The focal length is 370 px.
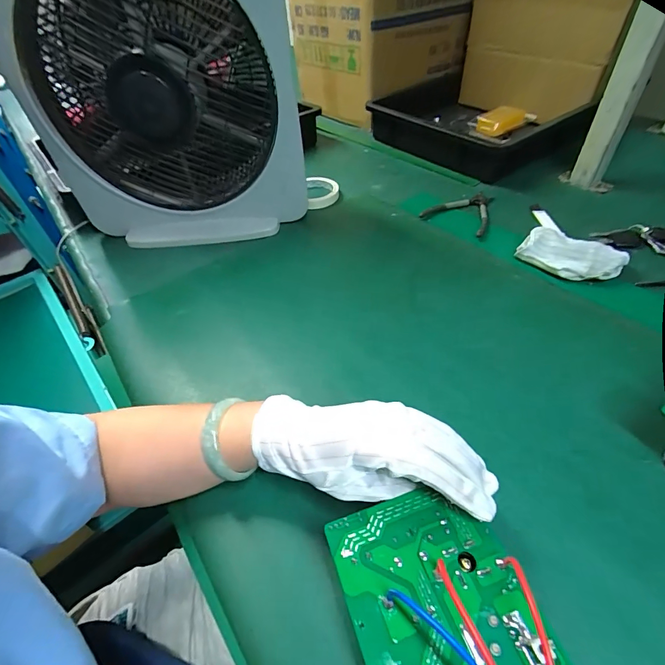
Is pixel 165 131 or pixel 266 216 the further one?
pixel 266 216

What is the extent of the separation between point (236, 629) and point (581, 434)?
1.116 feet

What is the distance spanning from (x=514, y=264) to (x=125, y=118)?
56.2cm

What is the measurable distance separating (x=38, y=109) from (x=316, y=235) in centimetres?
40.8

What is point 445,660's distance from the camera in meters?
0.21

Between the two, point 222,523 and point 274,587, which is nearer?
point 274,587

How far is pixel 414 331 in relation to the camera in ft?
1.51

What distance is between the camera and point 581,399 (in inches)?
15.03

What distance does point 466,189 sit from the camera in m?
0.70

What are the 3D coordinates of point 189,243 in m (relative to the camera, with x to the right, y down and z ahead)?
(-0.239, -0.149, 0.624)

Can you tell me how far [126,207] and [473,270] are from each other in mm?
545

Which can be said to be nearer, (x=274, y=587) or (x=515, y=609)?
(x=515, y=609)

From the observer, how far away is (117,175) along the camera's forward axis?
0.56 meters

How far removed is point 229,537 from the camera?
316 millimetres

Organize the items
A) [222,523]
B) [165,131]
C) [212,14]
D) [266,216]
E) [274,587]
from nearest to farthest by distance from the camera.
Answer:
[274,587] < [222,523] < [212,14] < [165,131] < [266,216]

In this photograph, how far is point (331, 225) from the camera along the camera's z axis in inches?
25.17

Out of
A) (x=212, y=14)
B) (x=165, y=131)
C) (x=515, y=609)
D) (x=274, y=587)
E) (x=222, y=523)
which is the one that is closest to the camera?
(x=515, y=609)

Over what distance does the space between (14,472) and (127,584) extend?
24.8 cm

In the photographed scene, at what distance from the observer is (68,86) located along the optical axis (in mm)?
480

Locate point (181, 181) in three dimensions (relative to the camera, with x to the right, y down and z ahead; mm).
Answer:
(-230, -229, 568)

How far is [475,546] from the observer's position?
25.4 centimetres

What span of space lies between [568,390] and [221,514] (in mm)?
362

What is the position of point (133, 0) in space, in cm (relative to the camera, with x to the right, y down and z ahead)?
(-21.8, -36.4, 41.0)
